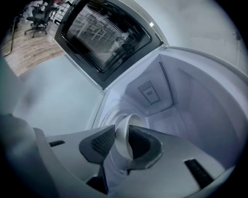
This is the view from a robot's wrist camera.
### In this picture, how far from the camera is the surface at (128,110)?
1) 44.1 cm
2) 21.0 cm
2) 21.0 cm

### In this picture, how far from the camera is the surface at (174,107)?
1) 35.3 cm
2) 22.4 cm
2) 22.4 cm

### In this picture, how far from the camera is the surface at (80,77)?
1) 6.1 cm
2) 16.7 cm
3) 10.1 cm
2) 16.7 cm

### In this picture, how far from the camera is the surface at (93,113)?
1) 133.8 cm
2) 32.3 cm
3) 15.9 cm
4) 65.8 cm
3) 15.9 cm

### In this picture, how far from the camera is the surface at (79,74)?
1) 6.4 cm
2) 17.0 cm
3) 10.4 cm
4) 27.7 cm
2) 17.0 cm

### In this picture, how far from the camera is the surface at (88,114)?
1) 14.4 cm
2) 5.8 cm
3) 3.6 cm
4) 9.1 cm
1) 14.4 cm

